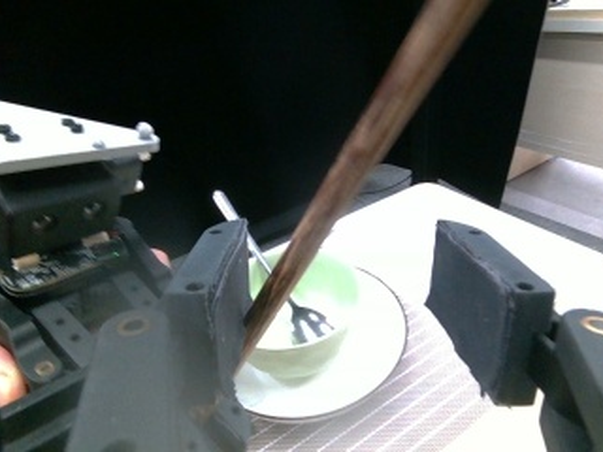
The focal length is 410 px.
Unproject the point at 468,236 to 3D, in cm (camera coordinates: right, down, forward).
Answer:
(3.8, 0.2, 9.3)

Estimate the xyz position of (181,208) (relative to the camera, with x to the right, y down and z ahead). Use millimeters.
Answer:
(-397, -60, 1365)

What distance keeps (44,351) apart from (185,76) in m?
1.182

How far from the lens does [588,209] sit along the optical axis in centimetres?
161.6

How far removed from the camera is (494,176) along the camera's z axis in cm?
140.8

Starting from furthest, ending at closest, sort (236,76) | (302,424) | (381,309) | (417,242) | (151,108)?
1. (236,76)
2. (151,108)
3. (417,242)
4. (381,309)
5. (302,424)

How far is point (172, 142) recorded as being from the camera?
49.21 inches

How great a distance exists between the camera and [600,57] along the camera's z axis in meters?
1.271

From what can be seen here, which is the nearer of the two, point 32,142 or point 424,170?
point 32,142

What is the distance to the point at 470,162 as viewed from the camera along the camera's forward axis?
4.827ft

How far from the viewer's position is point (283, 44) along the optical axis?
1.331m

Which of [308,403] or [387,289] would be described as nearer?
[308,403]

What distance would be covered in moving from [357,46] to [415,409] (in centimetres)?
144.2

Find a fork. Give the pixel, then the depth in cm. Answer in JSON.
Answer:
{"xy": [300, 311], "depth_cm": 36.2}

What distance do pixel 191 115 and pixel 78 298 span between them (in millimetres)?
1166

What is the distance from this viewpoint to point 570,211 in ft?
5.308

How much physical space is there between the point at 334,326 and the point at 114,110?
1.013m

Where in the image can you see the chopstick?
[351,161]

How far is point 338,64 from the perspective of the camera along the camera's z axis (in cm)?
148.9
